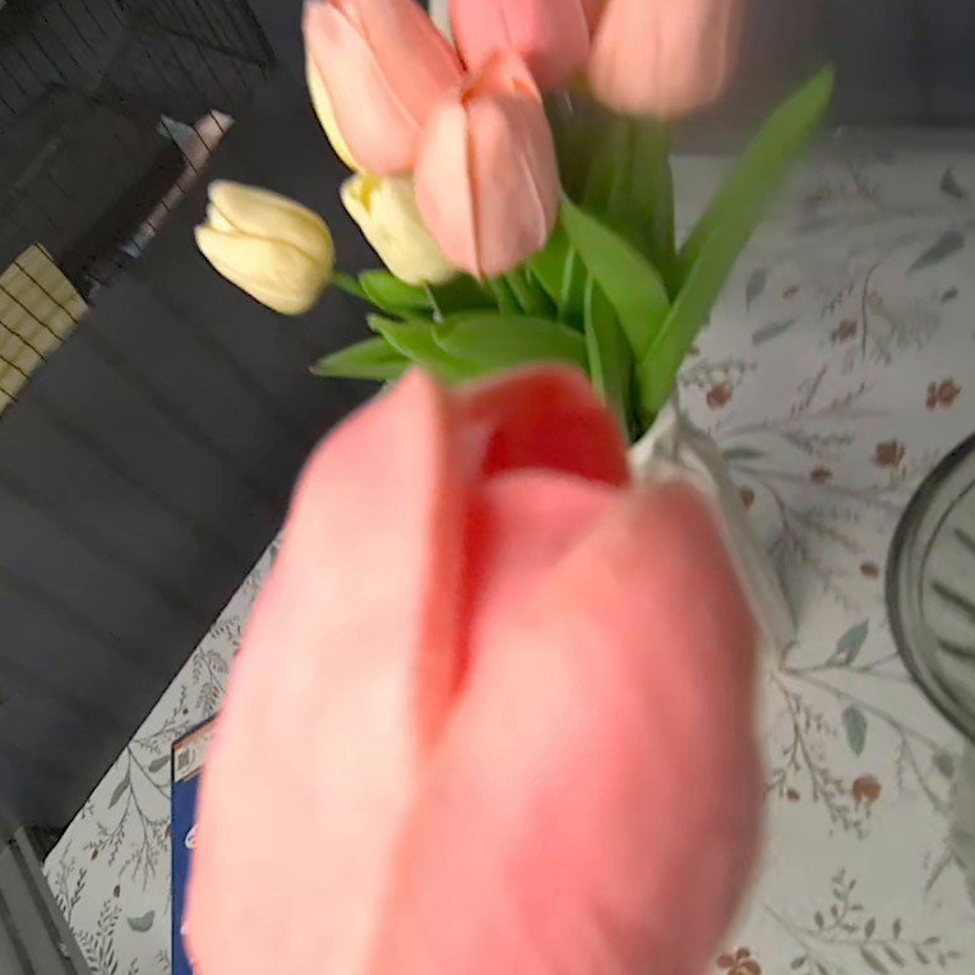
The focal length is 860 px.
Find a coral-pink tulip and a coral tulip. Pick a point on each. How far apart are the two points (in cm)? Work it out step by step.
Coral-pink tulip: pixel (670, 28), depth ~ 19.1 cm
Coral tulip: pixel (380, 60), depth ~ 19.8 cm
Offset across the image ~ 6.5 cm
Depth offset = 19.8 - 19.1 = 0.7 cm
Distance = sqrt(offset across the image**2 + depth offset**2) = sqrt(6.5**2 + 0.7**2) = 6.5 cm
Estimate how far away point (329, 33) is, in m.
0.202
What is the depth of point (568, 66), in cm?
20.5
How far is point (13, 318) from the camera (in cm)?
42.8
